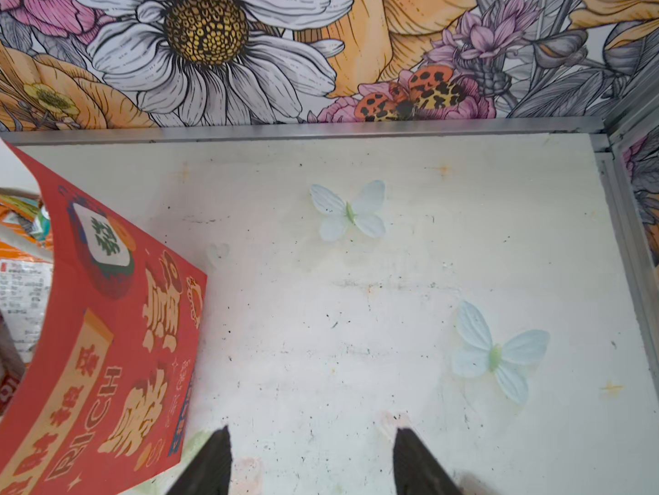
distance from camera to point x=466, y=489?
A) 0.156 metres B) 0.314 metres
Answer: B) 0.314 metres
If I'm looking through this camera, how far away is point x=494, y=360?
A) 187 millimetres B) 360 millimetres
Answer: B) 360 millimetres
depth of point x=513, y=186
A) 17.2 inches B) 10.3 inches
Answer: A) 17.2 inches
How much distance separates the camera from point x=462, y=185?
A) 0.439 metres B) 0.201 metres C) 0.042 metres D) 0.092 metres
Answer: A) 0.439 metres
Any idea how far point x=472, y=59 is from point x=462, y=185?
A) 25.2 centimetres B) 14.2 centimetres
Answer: B) 14.2 centimetres
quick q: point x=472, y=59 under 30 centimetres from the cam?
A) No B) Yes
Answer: A) No
